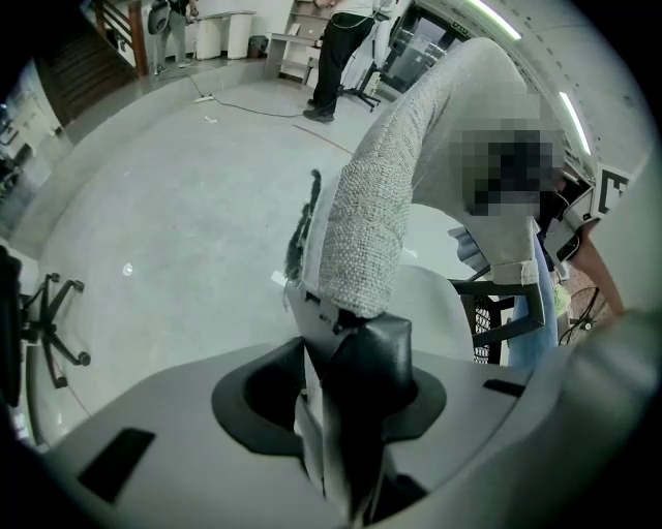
| depth at the point at 214,182 (cm) | 73.1 |
| depth at the point at 237,197 (cm) | 74.9 |
| depth at the point at 274,245 (cm) | 74.1 |
